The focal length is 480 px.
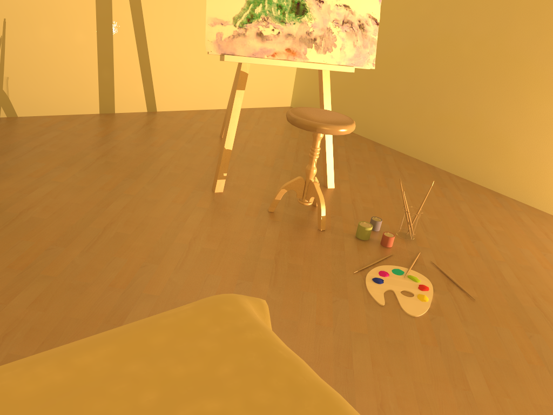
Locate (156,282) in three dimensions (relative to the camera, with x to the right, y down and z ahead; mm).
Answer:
(-462, 288, 1841)

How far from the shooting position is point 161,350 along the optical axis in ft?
3.04

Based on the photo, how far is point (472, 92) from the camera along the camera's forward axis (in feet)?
11.4

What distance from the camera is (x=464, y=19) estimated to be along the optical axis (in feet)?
11.3

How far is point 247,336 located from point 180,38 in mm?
3413

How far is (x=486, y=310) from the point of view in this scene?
2009 mm

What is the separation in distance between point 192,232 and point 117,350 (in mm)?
1345

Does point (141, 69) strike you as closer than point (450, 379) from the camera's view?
No

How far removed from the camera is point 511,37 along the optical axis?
3.21 meters

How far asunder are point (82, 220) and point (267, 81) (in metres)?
2.89

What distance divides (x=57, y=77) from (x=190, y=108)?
114 centimetres

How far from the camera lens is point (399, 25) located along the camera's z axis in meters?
3.84

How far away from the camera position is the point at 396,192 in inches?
124

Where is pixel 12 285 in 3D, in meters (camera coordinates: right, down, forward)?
(-0.93, 0.28, 1.69)

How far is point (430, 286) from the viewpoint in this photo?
2109mm

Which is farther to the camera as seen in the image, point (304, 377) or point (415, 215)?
point (415, 215)

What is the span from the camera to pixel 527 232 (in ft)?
9.36

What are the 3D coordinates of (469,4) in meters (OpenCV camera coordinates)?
(1.36, -1.44, 3.39)

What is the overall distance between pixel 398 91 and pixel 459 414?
2.98m

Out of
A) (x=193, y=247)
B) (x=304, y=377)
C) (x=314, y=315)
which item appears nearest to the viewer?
(x=304, y=377)

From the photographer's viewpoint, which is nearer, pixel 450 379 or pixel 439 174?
pixel 450 379

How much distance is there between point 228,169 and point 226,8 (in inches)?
39.2

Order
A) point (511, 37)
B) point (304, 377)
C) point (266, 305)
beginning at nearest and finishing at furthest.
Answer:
point (304, 377) → point (266, 305) → point (511, 37)
